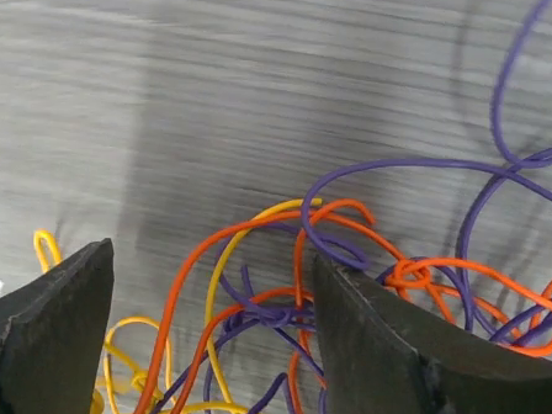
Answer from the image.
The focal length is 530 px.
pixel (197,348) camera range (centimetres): 15.3
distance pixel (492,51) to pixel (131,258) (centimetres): 11.6
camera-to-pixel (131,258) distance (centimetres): 16.2
